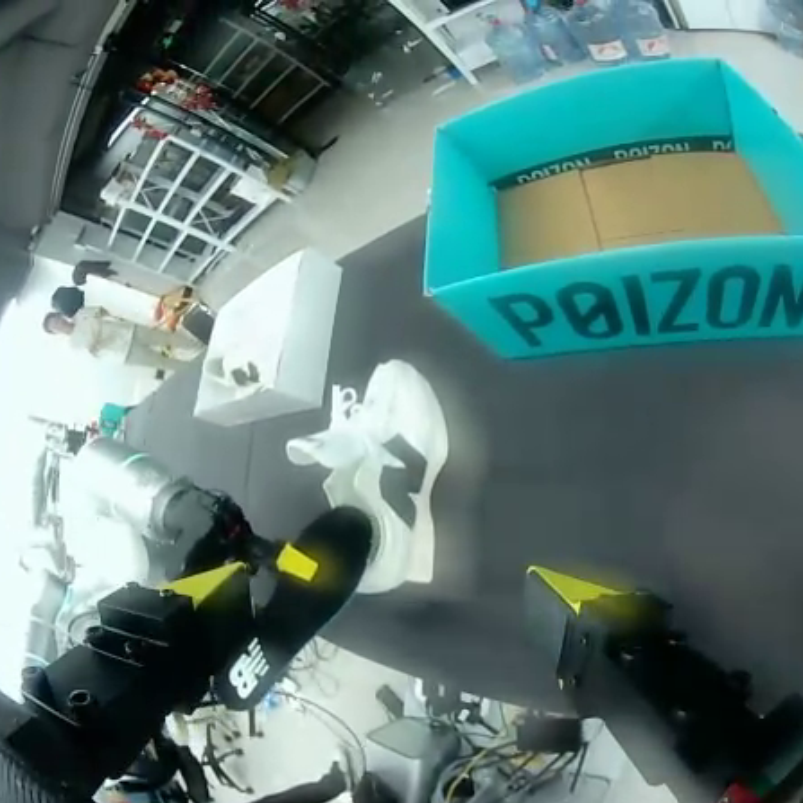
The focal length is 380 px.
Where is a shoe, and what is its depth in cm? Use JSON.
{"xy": [381, 448], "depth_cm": 42.3}
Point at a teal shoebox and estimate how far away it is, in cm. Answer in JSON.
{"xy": [642, 205], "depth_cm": 32.7}
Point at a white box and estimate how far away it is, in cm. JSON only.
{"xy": [282, 345], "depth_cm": 58.6}
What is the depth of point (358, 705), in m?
1.362
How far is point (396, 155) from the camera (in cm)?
207.8
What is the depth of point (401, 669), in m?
0.432
